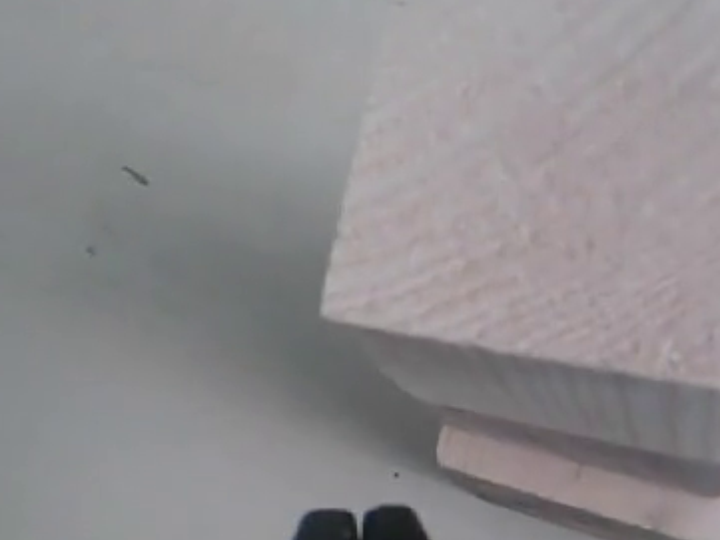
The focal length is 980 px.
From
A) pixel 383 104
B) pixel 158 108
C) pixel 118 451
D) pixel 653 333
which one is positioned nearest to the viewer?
pixel 653 333

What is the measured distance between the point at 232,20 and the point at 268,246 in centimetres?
9.6

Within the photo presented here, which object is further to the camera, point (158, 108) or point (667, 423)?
point (158, 108)

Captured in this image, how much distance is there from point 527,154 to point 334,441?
0.689 ft

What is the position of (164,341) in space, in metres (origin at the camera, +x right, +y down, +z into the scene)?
(-0.069, 0.026, 0.347)

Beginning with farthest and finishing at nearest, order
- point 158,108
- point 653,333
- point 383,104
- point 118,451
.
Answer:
point 158,108
point 118,451
point 383,104
point 653,333

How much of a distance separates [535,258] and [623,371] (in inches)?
0.66

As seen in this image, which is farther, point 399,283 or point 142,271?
point 142,271

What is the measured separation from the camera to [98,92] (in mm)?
392

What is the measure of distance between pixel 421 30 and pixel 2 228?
29.2cm

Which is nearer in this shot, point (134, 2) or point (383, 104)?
point (383, 104)

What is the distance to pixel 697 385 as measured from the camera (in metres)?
0.106

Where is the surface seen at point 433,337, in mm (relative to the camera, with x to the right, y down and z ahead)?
(9, 8, 117)

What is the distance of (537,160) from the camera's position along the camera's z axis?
0.394 feet

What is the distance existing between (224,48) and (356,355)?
13.6 cm

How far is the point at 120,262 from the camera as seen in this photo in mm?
363

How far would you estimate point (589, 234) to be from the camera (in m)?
0.115

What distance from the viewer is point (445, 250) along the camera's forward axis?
0.391 feet

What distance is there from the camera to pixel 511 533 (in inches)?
11.51

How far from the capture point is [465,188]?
0.122m

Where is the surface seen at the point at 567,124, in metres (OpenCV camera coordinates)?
(0.025, -0.018, 0.121)

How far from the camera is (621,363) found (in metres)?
0.109

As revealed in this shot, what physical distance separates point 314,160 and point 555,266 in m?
0.245
